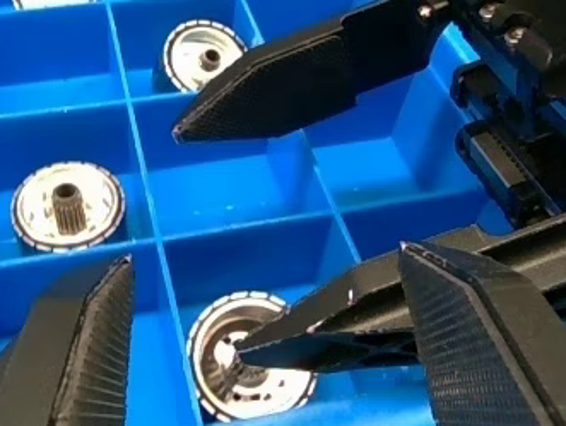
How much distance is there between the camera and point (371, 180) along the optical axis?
9.99 inches

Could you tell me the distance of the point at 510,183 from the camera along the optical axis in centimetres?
15.7

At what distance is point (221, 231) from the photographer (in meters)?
0.20

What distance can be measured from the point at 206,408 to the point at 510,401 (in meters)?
0.12

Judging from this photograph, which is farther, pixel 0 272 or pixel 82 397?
pixel 0 272

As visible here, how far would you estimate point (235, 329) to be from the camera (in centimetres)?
19.3

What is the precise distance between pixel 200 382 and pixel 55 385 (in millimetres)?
115

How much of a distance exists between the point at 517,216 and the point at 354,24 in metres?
0.06

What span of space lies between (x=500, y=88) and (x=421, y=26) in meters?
0.03

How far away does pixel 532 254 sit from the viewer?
0.14m

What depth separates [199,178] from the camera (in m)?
0.24

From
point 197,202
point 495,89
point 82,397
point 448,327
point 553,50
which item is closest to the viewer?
point 82,397

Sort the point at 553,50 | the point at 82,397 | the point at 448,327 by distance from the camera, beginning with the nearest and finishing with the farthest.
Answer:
the point at 82,397, the point at 448,327, the point at 553,50

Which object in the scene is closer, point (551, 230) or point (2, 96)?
point (551, 230)

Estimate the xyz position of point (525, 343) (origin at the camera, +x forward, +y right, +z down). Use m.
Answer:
(0.076, 0.026, 0.014)

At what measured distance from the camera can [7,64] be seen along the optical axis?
24.6cm

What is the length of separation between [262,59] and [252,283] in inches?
2.88

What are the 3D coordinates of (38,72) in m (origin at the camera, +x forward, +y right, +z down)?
(0.254, -0.097, -0.055)

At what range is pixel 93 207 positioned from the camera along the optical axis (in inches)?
8.06

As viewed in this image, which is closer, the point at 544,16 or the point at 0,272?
the point at 544,16

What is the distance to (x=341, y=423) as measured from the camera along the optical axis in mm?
143

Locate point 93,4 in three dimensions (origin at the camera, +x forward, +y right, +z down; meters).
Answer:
(0.243, -0.071, -0.079)

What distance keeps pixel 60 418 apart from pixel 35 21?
208 mm
